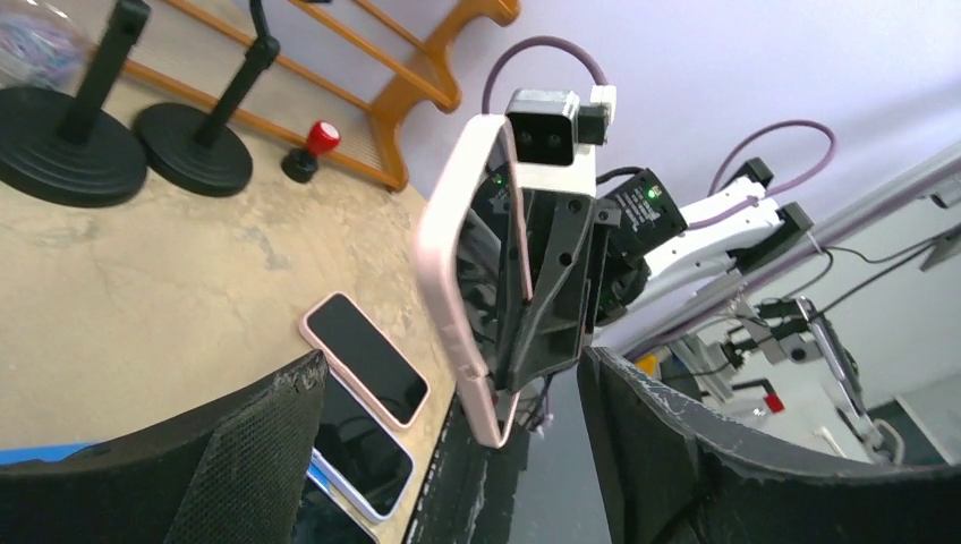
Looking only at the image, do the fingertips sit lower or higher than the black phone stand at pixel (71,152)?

lower

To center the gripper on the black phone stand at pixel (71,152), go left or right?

left

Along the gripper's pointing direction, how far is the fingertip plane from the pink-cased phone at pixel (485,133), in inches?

approx. 2.5 inches

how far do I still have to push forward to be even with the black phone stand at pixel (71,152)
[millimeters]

approx. 246 millimeters

